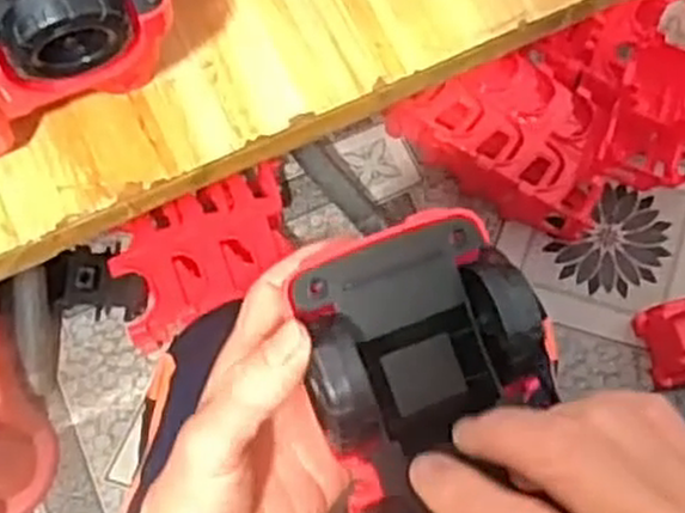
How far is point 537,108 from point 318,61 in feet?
1.925

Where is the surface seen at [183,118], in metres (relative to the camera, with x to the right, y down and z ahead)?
(-0.074, -0.065, 0.428)

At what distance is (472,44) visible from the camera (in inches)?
17.48

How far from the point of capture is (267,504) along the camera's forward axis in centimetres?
37.6

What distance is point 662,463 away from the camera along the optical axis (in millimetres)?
274

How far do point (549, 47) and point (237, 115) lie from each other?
2.063 feet

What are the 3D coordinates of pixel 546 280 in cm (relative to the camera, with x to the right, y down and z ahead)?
(21.8, 2.3, 97.6)

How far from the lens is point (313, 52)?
0.440 metres

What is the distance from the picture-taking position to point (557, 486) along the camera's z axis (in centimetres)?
27.4

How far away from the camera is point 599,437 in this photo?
0.279 m

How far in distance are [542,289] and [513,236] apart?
0.065m

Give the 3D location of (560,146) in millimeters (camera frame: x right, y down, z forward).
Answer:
(227, -116, 941)

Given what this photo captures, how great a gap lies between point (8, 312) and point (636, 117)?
26.04 inches

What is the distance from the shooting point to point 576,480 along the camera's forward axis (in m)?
0.273

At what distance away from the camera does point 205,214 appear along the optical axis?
91.1cm

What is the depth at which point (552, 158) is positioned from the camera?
3.080 feet
